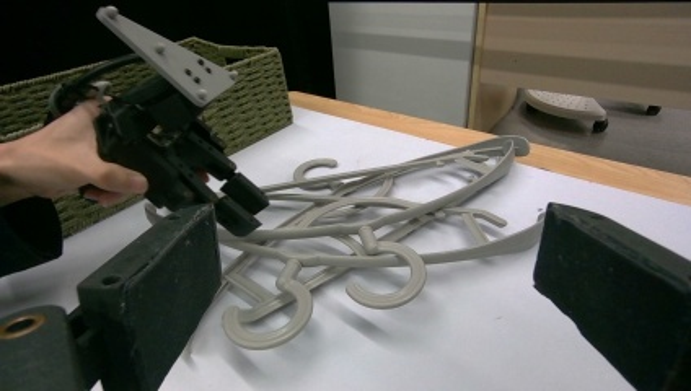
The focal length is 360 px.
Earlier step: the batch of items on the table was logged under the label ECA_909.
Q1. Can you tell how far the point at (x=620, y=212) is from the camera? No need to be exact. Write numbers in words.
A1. Thirty-three centimetres.

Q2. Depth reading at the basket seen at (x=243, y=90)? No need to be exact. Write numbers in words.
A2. Fifty centimetres.

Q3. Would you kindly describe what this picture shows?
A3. A hand holds a black gripper device with a pale plate over a pile of grey plastic hangers on a white surface, with a woven basket behind and two dark gripper jaws in the foreground.

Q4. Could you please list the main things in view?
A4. Hangers, woven basket, handheld gripper, hand, table, gripper jaws

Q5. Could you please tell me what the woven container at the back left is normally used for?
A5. It is normally used for storing or carrying items.

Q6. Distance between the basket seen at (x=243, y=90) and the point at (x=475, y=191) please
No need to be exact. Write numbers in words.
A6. Thirty-four centimetres.

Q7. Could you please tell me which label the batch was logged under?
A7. ECA_909

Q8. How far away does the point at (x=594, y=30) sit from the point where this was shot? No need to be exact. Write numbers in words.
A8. One hundred fourteen centimetres.

